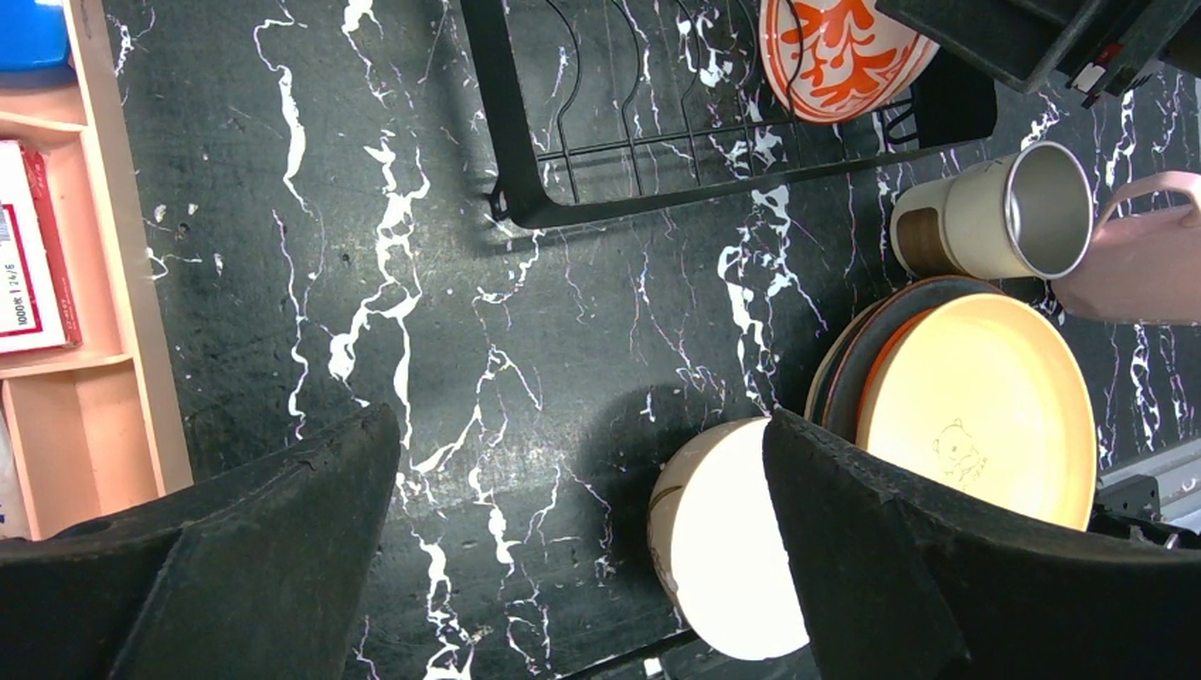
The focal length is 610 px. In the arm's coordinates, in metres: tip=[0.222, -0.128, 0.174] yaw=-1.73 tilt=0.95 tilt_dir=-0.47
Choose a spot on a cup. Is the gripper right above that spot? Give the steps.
Cup: pixel (994, 223)
Where the gripper would land: (451, 384)
Gap right in the picture ≈ 0.283 m
Gap up in the picture ≈ 0.088 m
Picture right, in the arm's axes = (cos(yaw), sin(yaw)) = (cos(-1.73), sin(-1.73)) = (-0.159, -0.987)
Picture up, in the arm's axes = (-sin(yaw), cos(yaw)) = (0.987, -0.159)
Move = gap right × picture right + gap up × picture up = 0.283 × (-0.159, -0.987) + 0.088 × (0.987, -0.159) = (0.042, -0.293) m
Goal = tip + move = (0.222, -0.128) + (0.042, -0.293) = (0.264, -0.421) m
Length of the move = √(0.042² + (-0.293)²) = 0.296 m
Lined up (within 0.02 m)? 0.296 ≥ 0.02, so no
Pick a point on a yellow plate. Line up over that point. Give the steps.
Yellow plate: pixel (977, 410)
Where the gripper would land: (451, 384)
Gap right in the picture ≈ 0.319 m
Gap up in the picture ≈ -0.020 m
Picture right, in the arm's axes = (cos(yaw), sin(yaw)) = (cos(-1.73), sin(-1.73)) = (-0.159, -0.987)
Picture up, in the arm's axes = (-sin(yaw), cos(yaw)) = (0.987, -0.159)
Move = gap right × picture right + gap up × picture up = 0.319 × (-0.159, -0.987) + (-0.020) × (0.987, -0.159) = (-0.070, -0.312) m
Goal = tip + move = (0.222, -0.128) + (-0.070, -0.312) = (0.152, -0.440) m
Length of the move = √((-0.070)² + (-0.312)²) = 0.320 m
Already lined up (within 0.02 m)? 0.320 ≥ 0.02, so no
